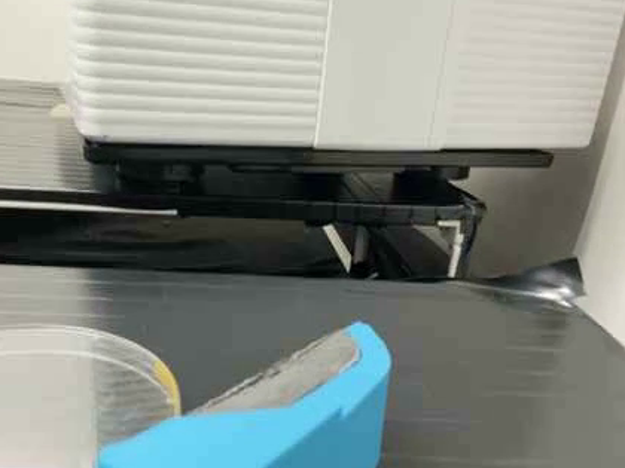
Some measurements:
Give me the range from the camera to the surface at (529, 190). Answer in cm. Just the number.

54.1

Please tell me the depth of the surface at (487, 39) as seen from the camera. Answer in cm. Just the number.

39.7

I want to know how far the surface at (195, 183) is from the camera. Answer in cm. Just the number.

44.6

Camera-to-surface at (411, 306) range, in cm? Just the number.

29.3

Which is farther from the spot the photo was taken from, the surface at (6, 177) or the surface at (277, 23)?

surface at (6, 177)

